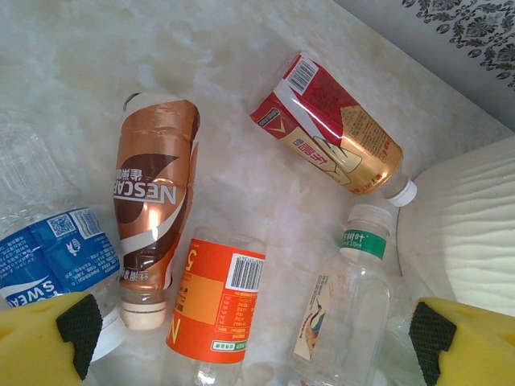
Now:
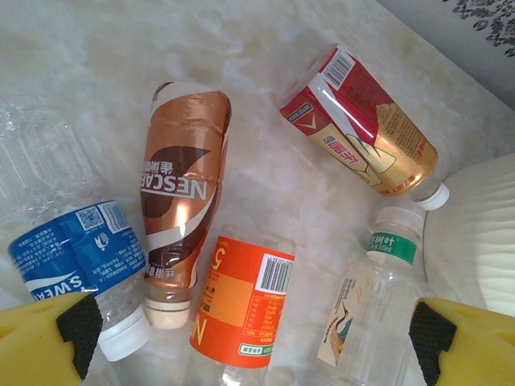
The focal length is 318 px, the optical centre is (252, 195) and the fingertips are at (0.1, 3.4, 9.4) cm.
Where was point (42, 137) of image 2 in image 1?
[13, 149]
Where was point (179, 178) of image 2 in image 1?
[148, 184]
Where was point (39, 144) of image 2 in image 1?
[10, 156]
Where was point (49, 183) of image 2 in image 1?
[20, 193]
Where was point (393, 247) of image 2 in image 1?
[363, 243]
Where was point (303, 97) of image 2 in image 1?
[270, 103]
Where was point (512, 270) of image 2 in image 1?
[475, 260]
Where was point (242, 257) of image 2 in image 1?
[212, 257]
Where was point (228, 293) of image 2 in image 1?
[200, 292]
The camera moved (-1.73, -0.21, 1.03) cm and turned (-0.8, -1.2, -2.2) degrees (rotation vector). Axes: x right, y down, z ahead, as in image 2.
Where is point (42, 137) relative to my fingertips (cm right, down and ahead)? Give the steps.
In image 1: (13, 149)
Lens distortion: small
Without the rotation = (13, 149) rotated by (0.8, 1.2, 2.2) degrees = (25, 136)
Disparity in x = 25 - 42 = -17 px
Pixels from centre = 25 - 252 = -227 px
Depth = (focal length * move right - pixels from centre * move ahead) / disparity = (318 * (-1.73) - (-227) * 1.03) / (-17) = (-550.14 - (-233.81)) / (-17) = -316.33 / (-17) = 18.6 cm
Right of the camera ~ -12.4 cm
Down from the camera ~ -3.5 cm
Offset = (right, down, depth) - fingertips = (-12.4, -3.5, 18.6) - (0.1, 3.4, 9.4) = (-12.5, -6.9, 9.2) cm
Between the fingers? no
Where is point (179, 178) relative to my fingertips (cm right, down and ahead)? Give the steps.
In image 1: (148, 184)
Lens distortion: small
Without the rotation = (148, 184) rotated by (0.8, 1.2, 2.2) degrees = (156, 176)
Disparity in x = 156 - 179 = -23 px
Pixels from centre = 156 - 252 = -96 px
Depth = (focal length * move right - pixels from centre * move ahead) / disparity = (318 * (-1.73) - (-96) * 1.03) / (-23) = (-550.14 - (-98.88)) / (-23) = -451.26 / (-23) = 19.6 cm
Right of the camera = (x - centre x) * depth / focal length = (179 - 252) * 19.6 / 318 = -4.5 cm
Down from the camera = (y - centre y) * depth / focal length = (178 - 195) * 19.6 / 318 = -1.0 cm
Offset = (right, down, depth) - fingertips = (-4.5, -1.0, 19.6) - (0.1, 3.4, 9.4) = (-4.6, -4.4, 10.2) cm
Between the fingers? no
